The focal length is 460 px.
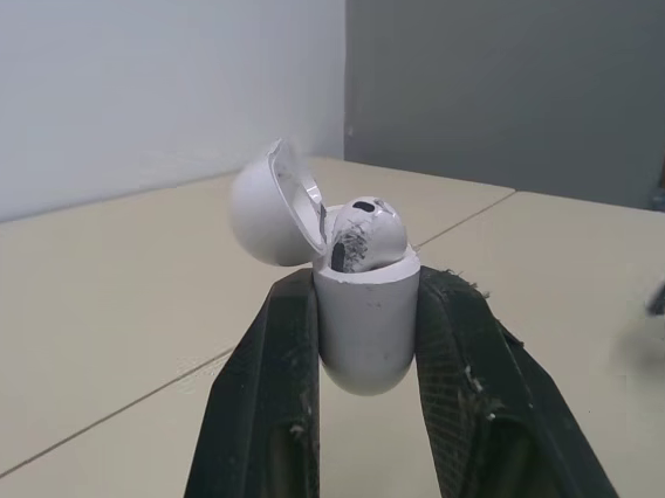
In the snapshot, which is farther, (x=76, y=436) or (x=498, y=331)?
(x=76, y=436)

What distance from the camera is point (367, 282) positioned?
7.7 cm

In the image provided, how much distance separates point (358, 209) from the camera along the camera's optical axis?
0.08m

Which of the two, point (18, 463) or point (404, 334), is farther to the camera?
point (18, 463)

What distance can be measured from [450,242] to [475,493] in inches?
16.59

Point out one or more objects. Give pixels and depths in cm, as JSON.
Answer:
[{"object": "white earbud case", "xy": [364, 316], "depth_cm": 7.9}]

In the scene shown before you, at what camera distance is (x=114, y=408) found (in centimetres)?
24.8

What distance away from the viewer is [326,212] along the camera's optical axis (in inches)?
3.36

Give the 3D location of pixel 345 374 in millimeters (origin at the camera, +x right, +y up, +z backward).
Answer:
(2, -23, -84)

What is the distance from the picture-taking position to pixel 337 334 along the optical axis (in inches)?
3.22

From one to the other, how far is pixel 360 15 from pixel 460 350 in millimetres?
895

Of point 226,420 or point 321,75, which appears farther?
point 321,75

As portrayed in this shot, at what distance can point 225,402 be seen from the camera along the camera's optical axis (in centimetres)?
6.2

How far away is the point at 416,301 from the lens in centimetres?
8.3

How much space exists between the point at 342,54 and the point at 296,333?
898 mm

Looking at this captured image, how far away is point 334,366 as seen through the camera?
85 millimetres

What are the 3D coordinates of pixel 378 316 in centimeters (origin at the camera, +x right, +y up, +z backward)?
(0.8, -1.1, -7.9)
